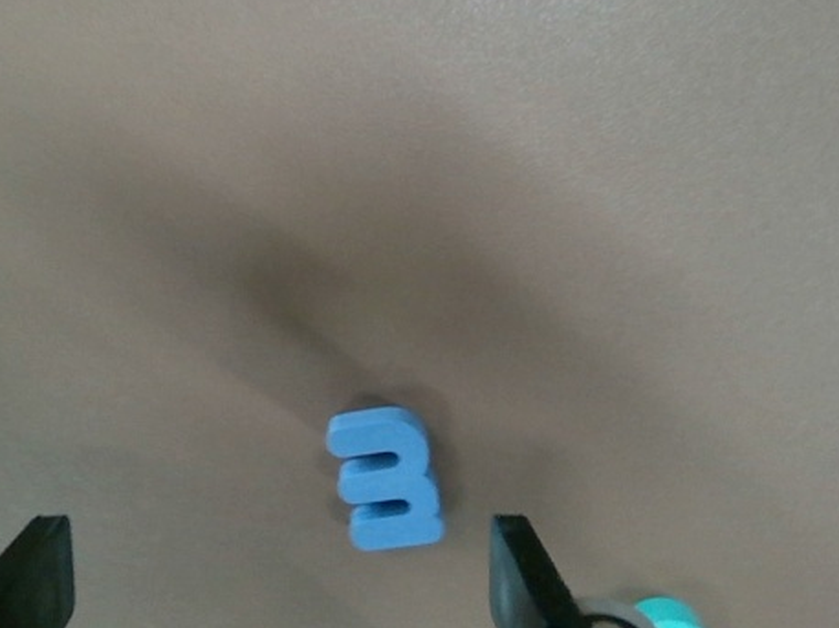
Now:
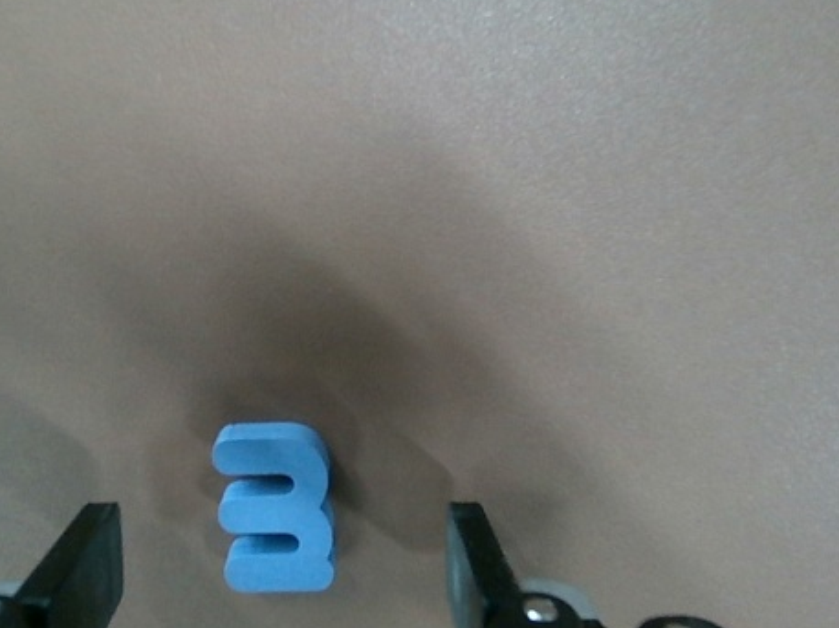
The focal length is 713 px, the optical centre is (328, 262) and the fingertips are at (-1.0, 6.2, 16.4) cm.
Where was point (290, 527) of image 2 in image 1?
[401, 494]
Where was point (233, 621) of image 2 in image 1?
[363, 574]
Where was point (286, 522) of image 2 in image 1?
[397, 490]
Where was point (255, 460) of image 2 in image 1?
[363, 442]
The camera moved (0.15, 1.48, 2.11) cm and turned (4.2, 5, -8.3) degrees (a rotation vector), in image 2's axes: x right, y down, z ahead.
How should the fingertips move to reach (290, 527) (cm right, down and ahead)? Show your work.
Match in image 1: (401, 494)
Lens distortion: small
Corrected for the turn = (401, 494) rotated by (-4.2, -5, 8.3) degrees = (301, 556)
Parallax in y = 556 - 527 = 29 px
Pixels from centre = 556 - 262 = 294 px
Depth = (focal length * move down - pixels from centre * move ahead) / parallax = (713 * 1.48 - 294 * 2.11) / 29 = (1055.24 - 620.34) / 29 = 434.9 / 29 = 15.0 cm
Right of the camera = (x - centre x) * depth / focal length = (290 - 328) * 15.0 / 713 = -0.8 cm
Down from the camera = (y - centre y) * depth / focal length = (527 - 262) * 15.0 / 713 = 5.6 cm
Offset = (right, down, depth) - fingertips = (-0.8, 5.6, 15.0) - (-1.0, 6.2, 16.4) = (0.2, -0.6, -1.4) cm
If I closed now, would that point be between the fingertips? yes
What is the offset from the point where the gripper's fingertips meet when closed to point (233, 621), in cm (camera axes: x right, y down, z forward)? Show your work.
Match in image 1: (363, 574)
Lens distortion: small
Corrected for the turn = (363, 574) rotated by (-4.2, -5, 8.3) degrees = (250, 636)
Parallax in x = 250 - 233 = 17 px
Pixels from centre = 250 - 328 = -78 px
Depth = (focal length * move right - pixels from centre * move ahead) / parallax = (713 * 0.15 - (-78) * 2.11) / 17 = (106.95 - (-164.58)) / 17 = 271.53 / 17 = 16.0 cm
Right of the camera = (x - centre x) * depth / focal length = (233 - 328) * 16.0 / 713 = -2.1 cm
Down from the camera = (y - centre y) * depth / focal length = (621 - 262) * 16.0 / 713 = 8.1 cm
Offset = (right, down, depth) - fingertips = (-2.1, 8.1, 16.0) - (-1.0, 6.2, 16.4) = (-1.1, 1.9, -0.4) cm
If I closed now, would that point be between the fingertips? no
